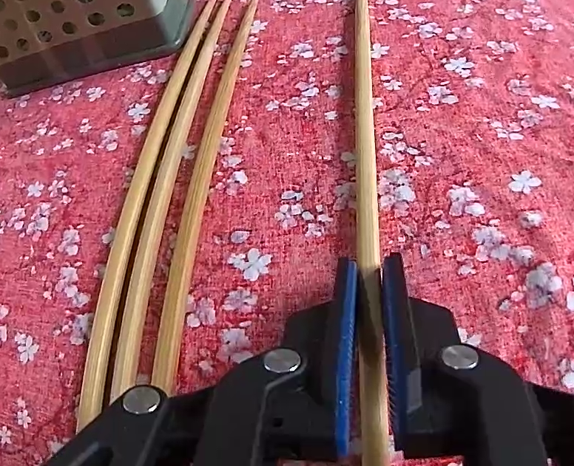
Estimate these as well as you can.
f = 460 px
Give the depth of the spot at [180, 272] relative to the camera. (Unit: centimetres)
About 14.6 cm
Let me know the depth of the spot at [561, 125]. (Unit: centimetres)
About 14.6 cm
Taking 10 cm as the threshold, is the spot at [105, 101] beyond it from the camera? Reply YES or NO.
YES
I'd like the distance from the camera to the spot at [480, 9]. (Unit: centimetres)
About 19.2 cm
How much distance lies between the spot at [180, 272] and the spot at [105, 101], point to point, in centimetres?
About 11.8 cm
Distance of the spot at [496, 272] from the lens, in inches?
About 4.9 in
